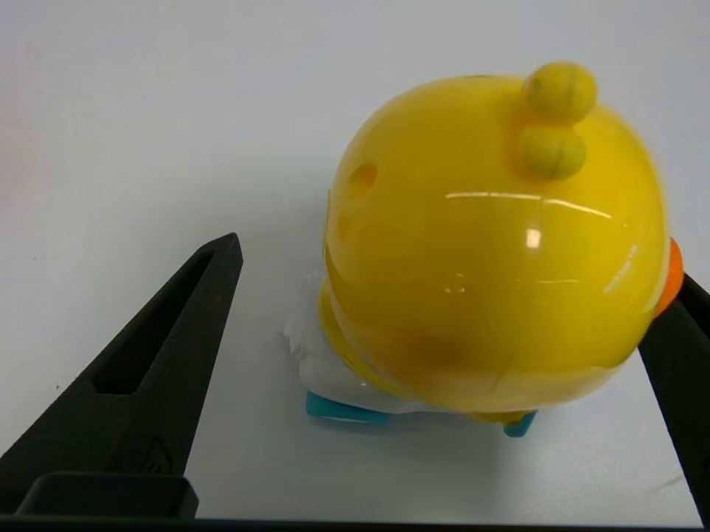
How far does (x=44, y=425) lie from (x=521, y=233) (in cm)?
7.2

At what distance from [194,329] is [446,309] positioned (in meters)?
0.049

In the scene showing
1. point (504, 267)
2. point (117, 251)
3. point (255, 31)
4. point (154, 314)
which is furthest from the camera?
point (255, 31)

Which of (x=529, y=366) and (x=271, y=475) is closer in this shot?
(x=529, y=366)

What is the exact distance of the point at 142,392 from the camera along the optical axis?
7.4cm

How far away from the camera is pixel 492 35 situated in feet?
0.695

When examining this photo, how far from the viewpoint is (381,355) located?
7.8 cm

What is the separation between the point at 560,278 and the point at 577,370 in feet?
0.052

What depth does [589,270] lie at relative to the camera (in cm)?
6.6

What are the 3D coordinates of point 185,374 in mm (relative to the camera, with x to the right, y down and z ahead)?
(-30, 20, 88)

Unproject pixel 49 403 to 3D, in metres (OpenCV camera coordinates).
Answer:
(-0.098, 0.044, 0.158)

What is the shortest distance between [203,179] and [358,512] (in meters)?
0.130

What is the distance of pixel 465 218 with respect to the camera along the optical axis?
0.067 metres

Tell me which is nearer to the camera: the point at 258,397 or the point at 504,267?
the point at 504,267

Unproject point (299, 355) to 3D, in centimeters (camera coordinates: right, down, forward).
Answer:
(-1.5, 2.5, 13.5)

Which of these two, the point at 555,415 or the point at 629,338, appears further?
the point at 555,415

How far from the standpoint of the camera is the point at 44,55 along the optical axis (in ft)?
0.676

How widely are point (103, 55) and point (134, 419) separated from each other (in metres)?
0.190

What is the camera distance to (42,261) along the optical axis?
175 mm

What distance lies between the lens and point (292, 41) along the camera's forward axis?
209 mm

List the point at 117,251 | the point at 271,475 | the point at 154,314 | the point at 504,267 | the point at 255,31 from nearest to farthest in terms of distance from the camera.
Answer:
the point at 504,267 < the point at 154,314 < the point at 271,475 < the point at 117,251 < the point at 255,31

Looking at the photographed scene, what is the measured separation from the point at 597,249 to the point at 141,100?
0.190m

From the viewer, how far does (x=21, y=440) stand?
67 millimetres
